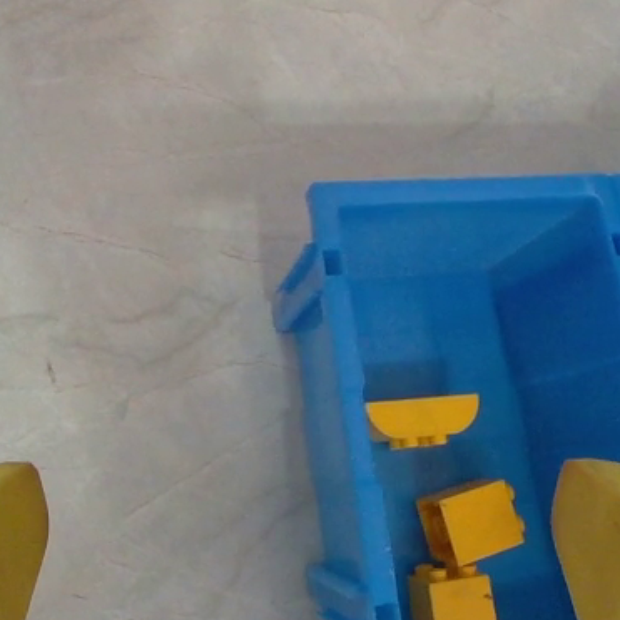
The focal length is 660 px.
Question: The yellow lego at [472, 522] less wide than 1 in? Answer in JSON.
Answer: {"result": false}

